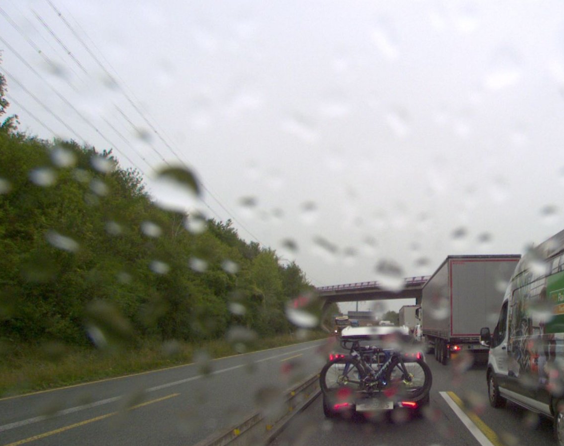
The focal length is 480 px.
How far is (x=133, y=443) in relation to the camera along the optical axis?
6551 mm

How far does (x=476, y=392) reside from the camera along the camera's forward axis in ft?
32.3

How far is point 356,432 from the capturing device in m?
6.40

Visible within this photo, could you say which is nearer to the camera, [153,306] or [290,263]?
[153,306]

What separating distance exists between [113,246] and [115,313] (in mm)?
5720

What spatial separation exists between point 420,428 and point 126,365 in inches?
601

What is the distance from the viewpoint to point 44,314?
20817 millimetres

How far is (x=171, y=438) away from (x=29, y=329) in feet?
48.7

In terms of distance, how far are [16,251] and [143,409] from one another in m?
16.3

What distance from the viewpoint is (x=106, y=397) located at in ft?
37.7

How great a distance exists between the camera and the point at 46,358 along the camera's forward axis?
738 inches

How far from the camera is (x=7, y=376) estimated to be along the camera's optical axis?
15.3m

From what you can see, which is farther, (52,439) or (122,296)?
(122,296)

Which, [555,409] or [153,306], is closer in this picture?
[555,409]

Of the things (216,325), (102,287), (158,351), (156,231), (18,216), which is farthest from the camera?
(156,231)

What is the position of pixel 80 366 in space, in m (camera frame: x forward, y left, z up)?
(17.51, 6.64, -4.90)

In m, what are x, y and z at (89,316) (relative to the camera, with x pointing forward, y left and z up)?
(22.14, 7.83, -4.07)

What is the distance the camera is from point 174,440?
263 inches

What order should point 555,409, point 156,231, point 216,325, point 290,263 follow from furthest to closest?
point 290,263 > point 156,231 > point 216,325 > point 555,409

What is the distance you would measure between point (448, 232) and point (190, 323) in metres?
21.4

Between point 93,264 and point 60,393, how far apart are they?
14.6m

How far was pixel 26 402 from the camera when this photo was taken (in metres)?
11.0

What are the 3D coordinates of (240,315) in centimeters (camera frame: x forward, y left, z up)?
(4116, 321, -765)
